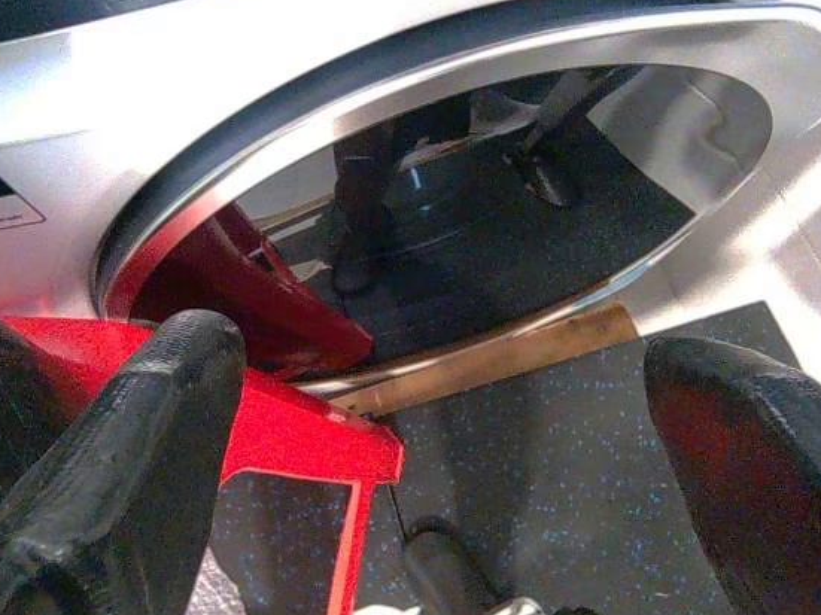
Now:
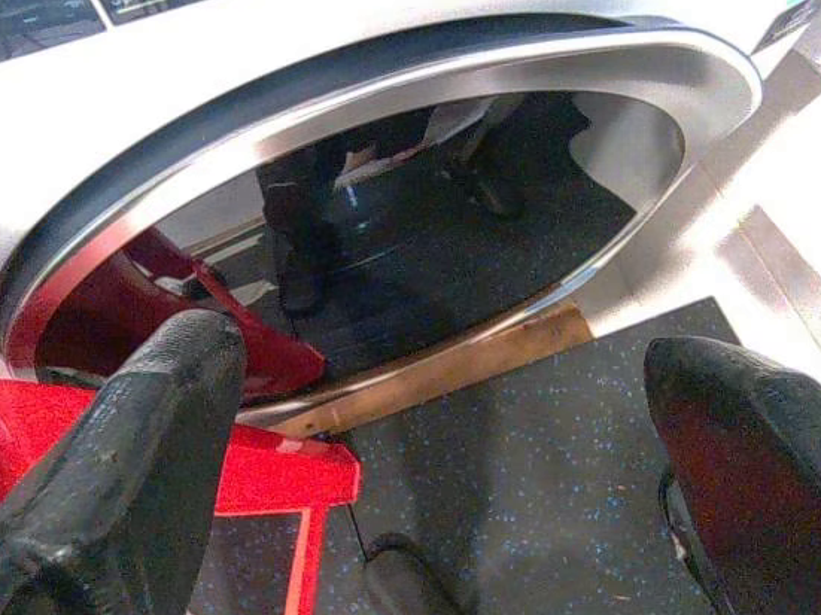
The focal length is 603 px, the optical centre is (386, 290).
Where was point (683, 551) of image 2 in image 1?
hidden
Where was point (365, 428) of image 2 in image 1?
[408, 411]
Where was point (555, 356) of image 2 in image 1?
[600, 352]
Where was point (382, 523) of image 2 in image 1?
[422, 505]
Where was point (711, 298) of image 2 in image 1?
[762, 302]
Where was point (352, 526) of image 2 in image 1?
[393, 506]
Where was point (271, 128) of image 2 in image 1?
[398, 85]
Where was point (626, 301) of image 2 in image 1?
[675, 301]
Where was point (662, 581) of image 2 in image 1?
[702, 580]
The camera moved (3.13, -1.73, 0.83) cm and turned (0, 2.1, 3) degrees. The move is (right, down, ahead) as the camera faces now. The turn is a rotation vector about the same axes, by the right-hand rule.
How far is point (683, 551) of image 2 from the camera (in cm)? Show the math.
In image 1: hidden, so can't triangulate
Depth by eye ≈ 59.8 cm
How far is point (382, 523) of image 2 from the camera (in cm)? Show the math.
In image 1: (422, 505)
Lens distortion: small
Corrected for the turn = (422, 505) rotated by (0, -2.1, -3) degrees = (411, 503)
Parallax in x = 411 - 382 = 29 px
Pixels from centre = 411 - 386 = 25 px
Depth = (focal length * move right - pixels from centre * move ahead) / parallax = (603 * 3.13 - 25 * 0.83) / 29 = (1887.39 - 20.75) / 29 = 1866.64 / 29 = 64.4 cm
